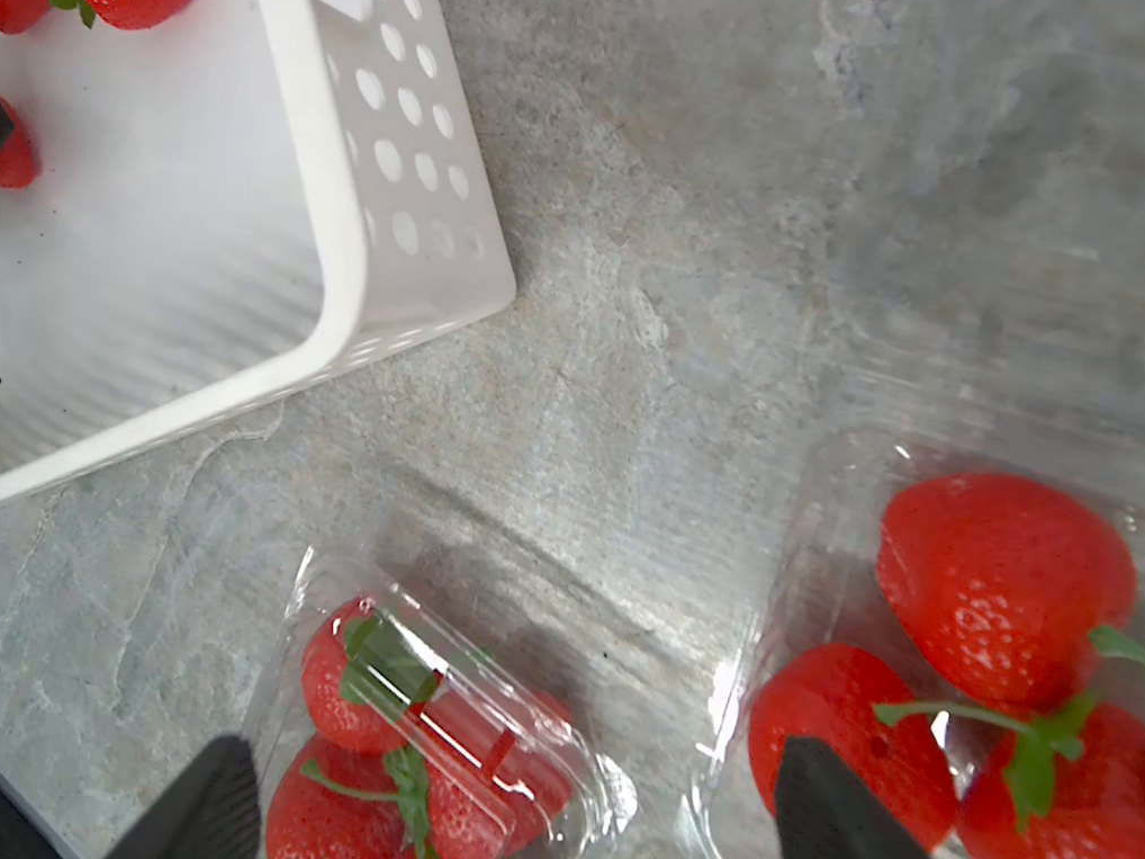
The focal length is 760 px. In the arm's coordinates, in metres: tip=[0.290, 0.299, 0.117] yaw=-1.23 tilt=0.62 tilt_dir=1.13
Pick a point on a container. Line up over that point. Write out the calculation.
Container: at (490, 727)
Spot straight below the gripper: (723, 549)
Offset right in the picture ~ -0.047 m
Offset up in the picture ~ -0.037 m
Picture right, in the arm's axes = (cos(yaw), sin(yaw)) = (cos(-1.23), sin(-1.23)) = (0.334, -0.942)
Picture up, in the arm's axes = (-sin(yaw), cos(yaw)) = (0.942, 0.334)
Move = offset right * picture right + offset up * picture up = -0.047 * (0.334, -0.942) + (-0.037) * (0.942, 0.334) = (-0.051, 0.032) m
New position = tip + move = (0.290, 0.299) + (-0.051, 0.032) = (0.239, 0.331) m
Length of the move = sqrt((-0.051)**2 + 0.032**2) = 0.060 m
Lined up before moving (within 0.02 m)? 0.060 >= 0.02, so no
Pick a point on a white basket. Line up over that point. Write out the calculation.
White basket: at (251, 230)
Spot straight below the gripper: (723, 549)
Offset right in the picture ~ -0.155 m
Offset up in the picture ~ 0.080 m
Picture right, in the arm's axes = (cos(yaw), sin(yaw)) = (cos(-1.23), sin(-1.23)) = (0.334, -0.942)
Picture up, in the arm's axes = (-sin(yaw), cos(yaw)) = (0.942, 0.334)
Move = offset right * picture right + offset up * picture up = -0.155 * (0.334, -0.942) + 0.080 * (0.942, 0.334) = (0.024, 0.173) m
New position = tip + move = (0.290, 0.299) + (0.024, 0.173) = (0.314, 0.472) m
Length of the move = sqrt(0.024**2 + 0.173**2) = 0.175 m
Lined up before moving (within 0.02 m)? 0.175 >= 0.02, so no
